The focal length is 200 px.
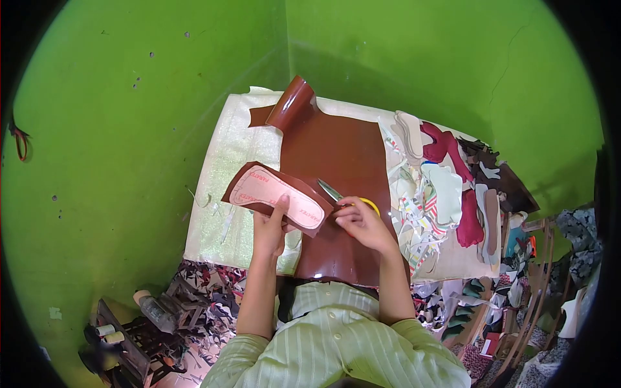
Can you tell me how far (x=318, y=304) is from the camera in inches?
14.53

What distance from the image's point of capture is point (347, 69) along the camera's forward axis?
951mm

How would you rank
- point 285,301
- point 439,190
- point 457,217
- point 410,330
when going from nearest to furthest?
point 410,330 < point 285,301 < point 457,217 < point 439,190

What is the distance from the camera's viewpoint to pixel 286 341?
0.227 meters

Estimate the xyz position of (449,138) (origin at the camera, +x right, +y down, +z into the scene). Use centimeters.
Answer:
(59.2, -23.1, 63.7)

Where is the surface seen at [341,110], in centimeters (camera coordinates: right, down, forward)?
(12.6, -29.1, 64.2)

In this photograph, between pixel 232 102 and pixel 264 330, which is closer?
pixel 264 330

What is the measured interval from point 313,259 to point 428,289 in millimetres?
992

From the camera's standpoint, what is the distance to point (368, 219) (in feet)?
1.172

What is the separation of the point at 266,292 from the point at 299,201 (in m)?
0.179

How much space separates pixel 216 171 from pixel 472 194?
0.912 meters

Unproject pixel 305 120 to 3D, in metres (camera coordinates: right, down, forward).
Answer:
(0.003, -0.235, 0.604)

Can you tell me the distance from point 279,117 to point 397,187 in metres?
0.414

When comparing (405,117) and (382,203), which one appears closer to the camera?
(382,203)

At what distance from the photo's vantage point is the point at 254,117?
0.643m

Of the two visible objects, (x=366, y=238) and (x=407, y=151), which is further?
(x=407, y=151)

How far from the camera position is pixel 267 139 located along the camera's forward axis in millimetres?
631

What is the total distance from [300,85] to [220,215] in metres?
0.436

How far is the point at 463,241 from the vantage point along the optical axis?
1.706 feet

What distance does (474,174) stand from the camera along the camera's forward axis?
564mm

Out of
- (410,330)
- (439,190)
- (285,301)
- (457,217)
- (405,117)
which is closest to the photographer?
(410,330)

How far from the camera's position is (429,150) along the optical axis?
61.4cm

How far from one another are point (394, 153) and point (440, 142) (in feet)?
0.751
